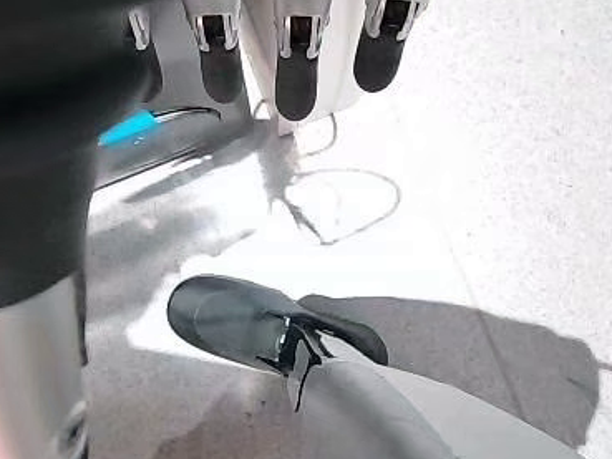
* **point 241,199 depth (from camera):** 19.9 inches
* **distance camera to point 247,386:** 18.9 inches
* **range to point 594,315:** 20.4 inches
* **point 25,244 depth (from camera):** 2.5 inches
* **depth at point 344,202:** 20.1 inches
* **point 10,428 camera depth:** 3.1 inches
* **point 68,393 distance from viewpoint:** 3.4 inches
